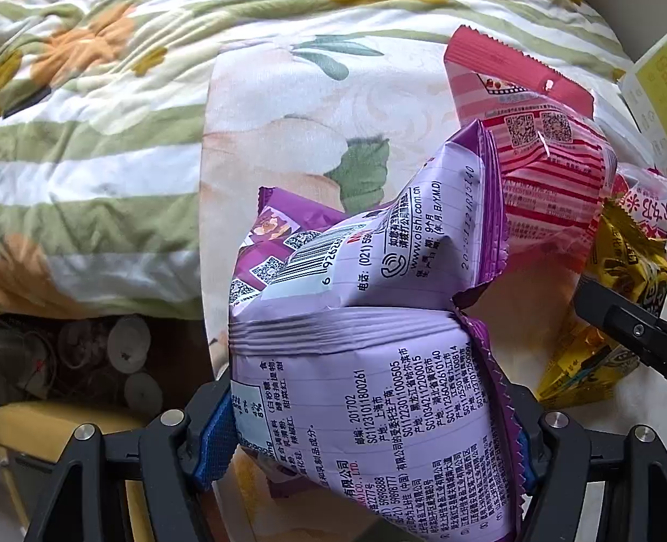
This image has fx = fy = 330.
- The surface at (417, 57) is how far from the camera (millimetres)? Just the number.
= 205
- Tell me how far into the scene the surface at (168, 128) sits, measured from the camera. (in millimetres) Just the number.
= 383
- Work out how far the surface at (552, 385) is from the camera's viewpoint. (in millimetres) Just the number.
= 142
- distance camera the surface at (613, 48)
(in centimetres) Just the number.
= 54.0
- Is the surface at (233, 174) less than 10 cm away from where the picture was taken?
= No
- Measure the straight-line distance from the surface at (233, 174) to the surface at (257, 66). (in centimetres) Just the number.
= 8.4
